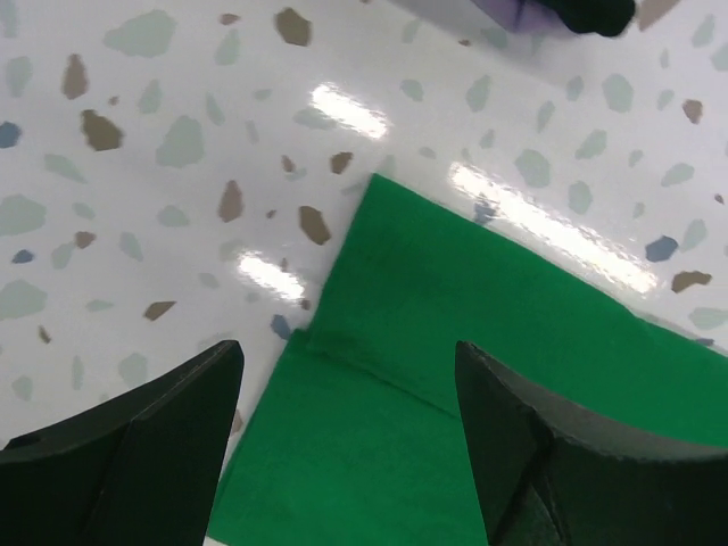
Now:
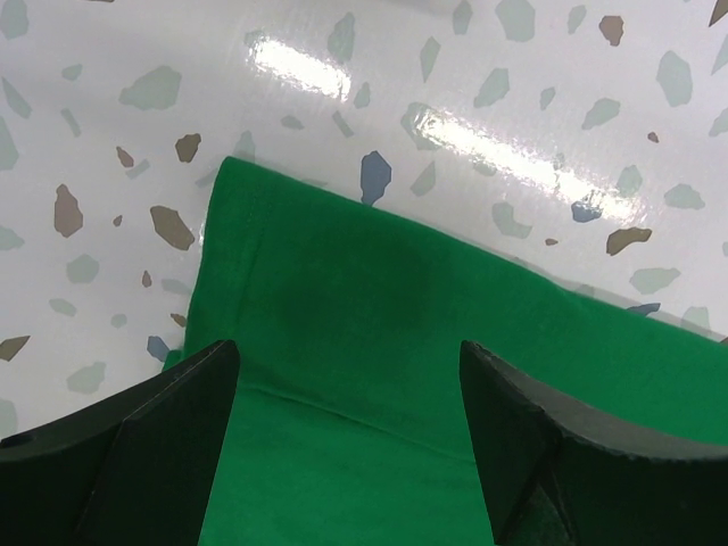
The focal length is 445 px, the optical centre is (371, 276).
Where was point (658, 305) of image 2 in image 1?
[712, 340]
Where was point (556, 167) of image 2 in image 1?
[636, 214]
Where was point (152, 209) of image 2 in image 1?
[301, 208]
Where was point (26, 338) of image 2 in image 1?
[172, 303]
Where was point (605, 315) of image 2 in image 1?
[666, 343]
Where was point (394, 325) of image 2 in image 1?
[485, 330]
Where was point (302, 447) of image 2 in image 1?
[389, 429]
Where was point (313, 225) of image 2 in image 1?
[433, 237]
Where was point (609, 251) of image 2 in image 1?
[673, 289]
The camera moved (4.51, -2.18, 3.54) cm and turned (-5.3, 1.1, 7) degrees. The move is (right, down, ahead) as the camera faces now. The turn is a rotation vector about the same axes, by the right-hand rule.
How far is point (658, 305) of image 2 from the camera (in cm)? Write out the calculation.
In image 1: (712, 340)
Lens distortion: small
Without the rotation = (712, 340) rotated by (5.3, -1.1, -7) degrees = (700, 257)
Parallax in y = 257 − 305 = -48 px
Pixels from centre = 257 − 276 = -19 px
Depth = (focal length × move down − pixels from centre × move ahead) ÷ parallax = (445 × (-2.18) − (-19) × 3.54) ÷ (-48) = (-970.1 − (-67.26)) ÷ (-48) = -902.84 ÷ (-48) = 18.8 cm
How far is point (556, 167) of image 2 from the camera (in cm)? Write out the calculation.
In image 1: (636, 214)
Lens distortion: small
Without the rotation = (636, 214) rotated by (5.3, -1.1, -7) degrees = (618, 140)
Parallax in x = 618 − 556 = 62 px
Pixels from centre = 618 − 371 = 247 px
Depth = (focal length × move right − pixels from centre × move ahead) ÷ parallax = (445 × 4.51 − 247 × 3.54) ÷ 62 = (2006.95 − 874.38) ÷ 62 = 1132.57 ÷ 62 = 18.3 cm
